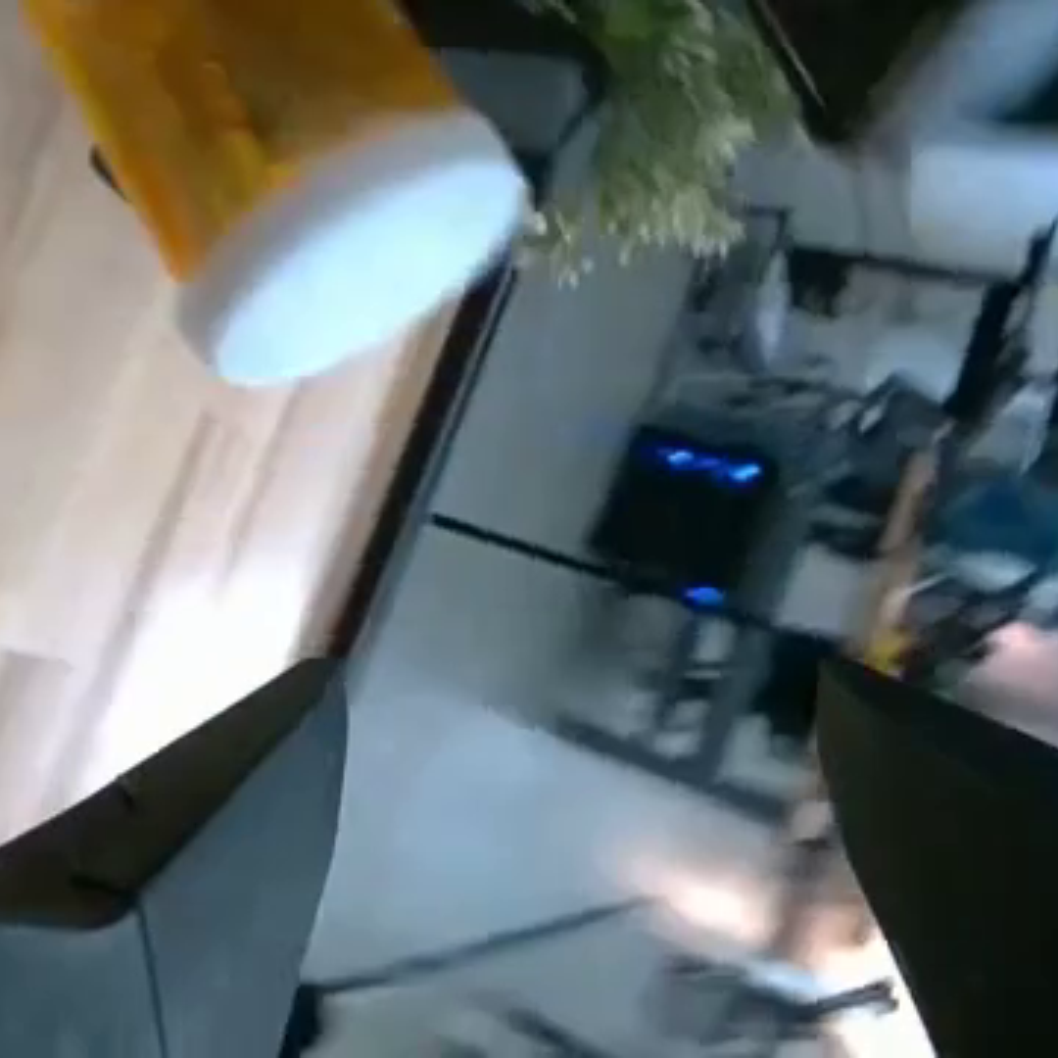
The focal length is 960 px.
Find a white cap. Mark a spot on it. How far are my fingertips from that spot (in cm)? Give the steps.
Where the fingertips would meet: at (598, 693), depth ≈ 10.9 cm
White cap: at (365, 245), depth ≈ 10.4 cm
Ahead = object depth - fingertip depth = 10.4 - 10.9 = -0.5 cm
Right of the fingertips ≈ -2.6 cm
Down from the fingertips ≈ -5.0 cm
Straight-line distance = √(ahead² + right² + down²) = √((-0.5)² + (-2.6)² + (-5.0)²) = 5.7 cm
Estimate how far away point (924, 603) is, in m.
3.281
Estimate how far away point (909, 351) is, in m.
3.553
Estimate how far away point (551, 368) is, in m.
2.504
